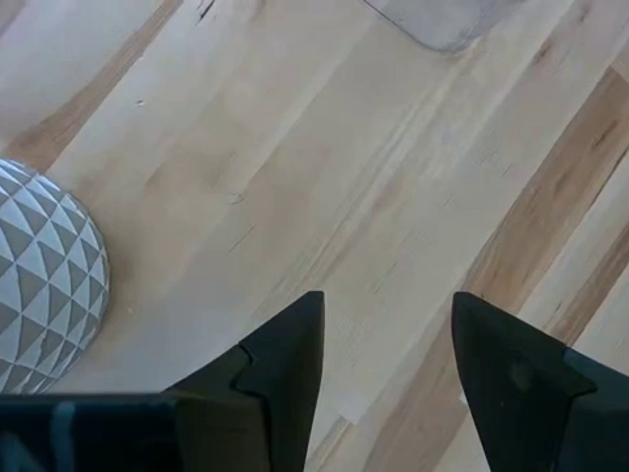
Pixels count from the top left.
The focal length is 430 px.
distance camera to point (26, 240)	16.7 cm
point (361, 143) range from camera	25.1 cm
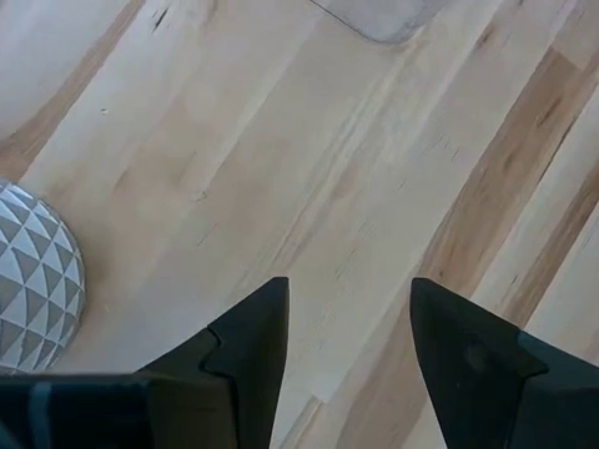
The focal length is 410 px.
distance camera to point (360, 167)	25.4 cm
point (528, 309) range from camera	26.3 cm
